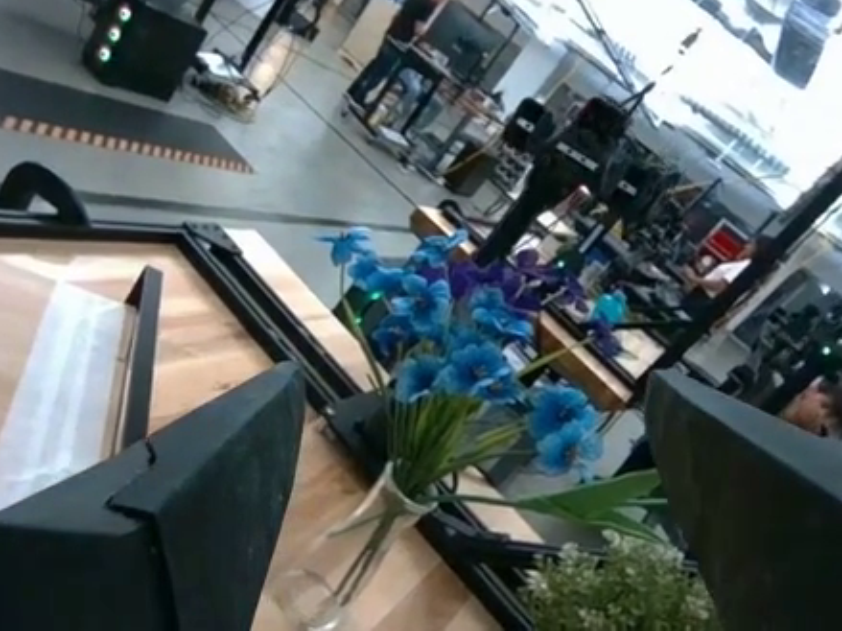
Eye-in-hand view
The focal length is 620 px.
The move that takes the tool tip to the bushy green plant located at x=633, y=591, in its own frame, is 14.6 centimeters right, 31.8 centimeters down and 26.6 centimeters forward.
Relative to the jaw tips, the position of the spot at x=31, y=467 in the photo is lower.
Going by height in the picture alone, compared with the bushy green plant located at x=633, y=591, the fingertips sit higher.
